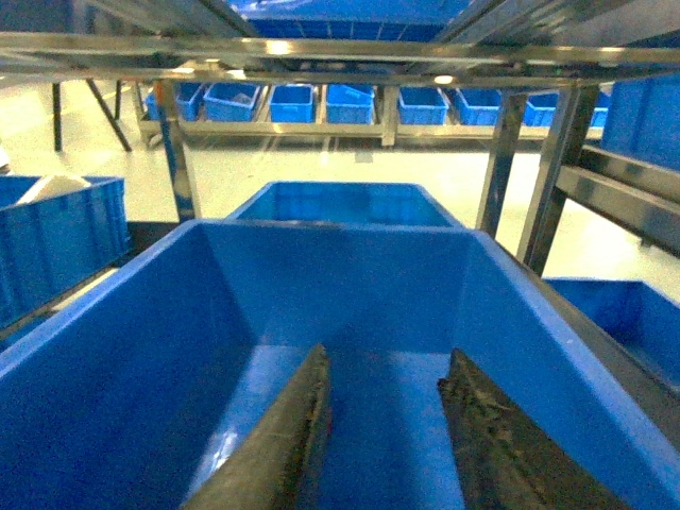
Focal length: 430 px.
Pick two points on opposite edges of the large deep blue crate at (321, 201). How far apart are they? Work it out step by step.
Real size ≈ 32.9 cm
Opposite edges: (249, 198), (440, 206)
Size in pixels = √((440 - 249)² + (206 - 198)²) = 191 px
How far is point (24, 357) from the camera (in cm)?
24.6
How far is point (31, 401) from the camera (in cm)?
25.1
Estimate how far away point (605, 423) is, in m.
0.22
